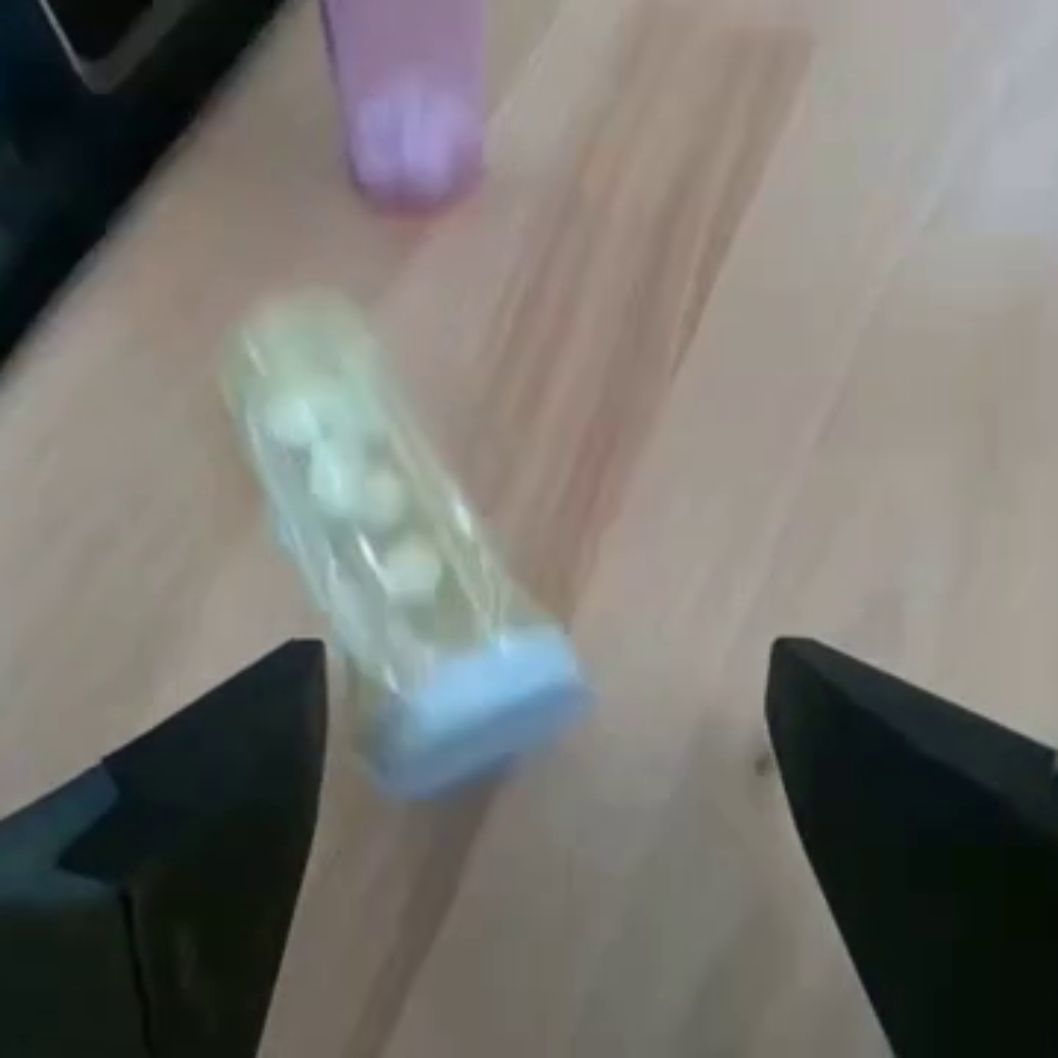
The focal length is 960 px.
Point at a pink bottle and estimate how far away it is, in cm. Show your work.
Location: (407, 119)
Opposite edges: (342, 104), (483, 104)
Size in the image = 483 - 342 = 141 px
Actual size ≈ 2.2 cm
Distance = focal length · actual size / size in the image = 960 · 2.2 / 141 = 15.0 cm
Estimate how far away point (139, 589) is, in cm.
13.4
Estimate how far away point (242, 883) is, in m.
0.076
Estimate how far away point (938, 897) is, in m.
0.080
